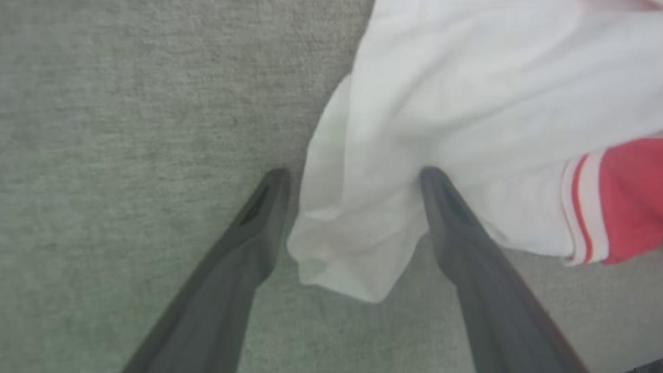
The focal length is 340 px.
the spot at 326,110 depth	0.099 meters.
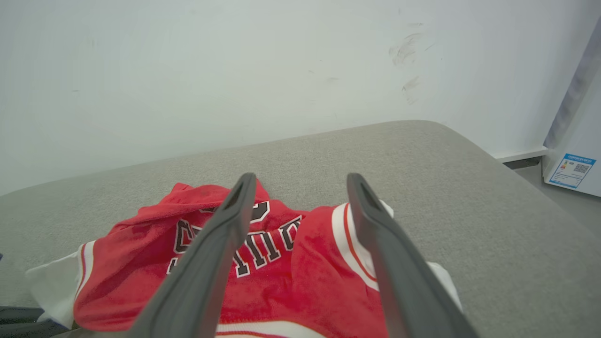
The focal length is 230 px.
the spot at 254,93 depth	0.598 meters.
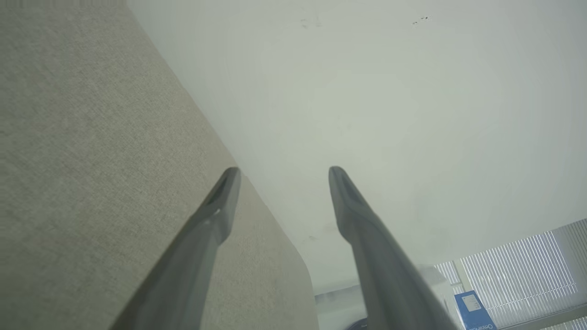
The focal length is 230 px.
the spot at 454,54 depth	0.587 meters.
